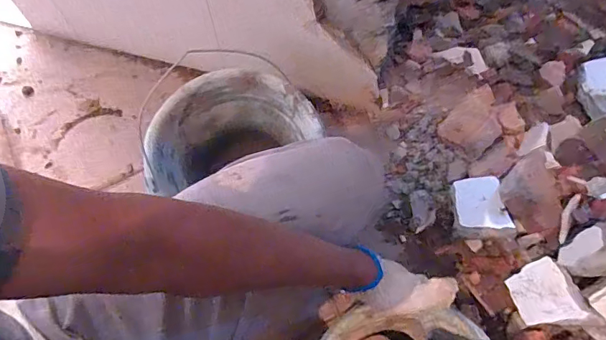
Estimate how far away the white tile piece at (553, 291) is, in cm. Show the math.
Opposite edges: (539, 259), (578, 324)
Real size ≈ 10.9 cm
Apparent size = √((578 - 539)² + (324 - 259)²) = 76 px
Focal length ≈ 450 px
Distance from the camera = focal length · real size / apparent size = 450 · 10.9 / 76 = 64.5 cm
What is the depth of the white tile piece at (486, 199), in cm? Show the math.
Opposite edges: (456, 219), (512, 219)
Real size ≈ 8.9 cm
Apparent size = 512 - 456 = 56 px
Distance from the camera = focal length · real size / apparent size = 450 · 8.9 / 56 = 71.5 cm
